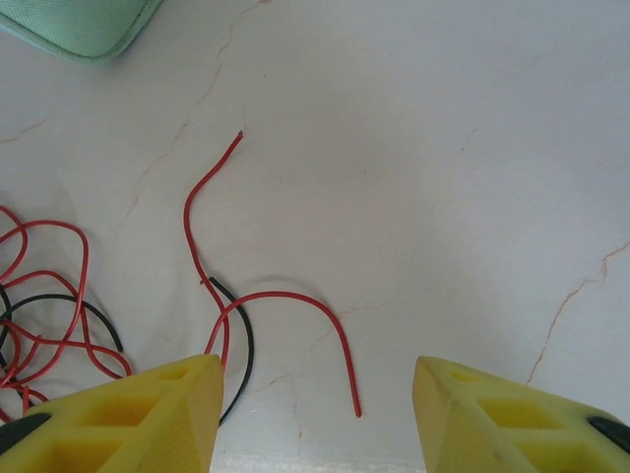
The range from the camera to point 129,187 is 11 inches.
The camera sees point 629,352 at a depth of 7 inches.
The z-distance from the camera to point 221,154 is 10 inches.
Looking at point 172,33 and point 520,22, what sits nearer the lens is point 520,22.
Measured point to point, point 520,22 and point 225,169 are 8 inches apart.
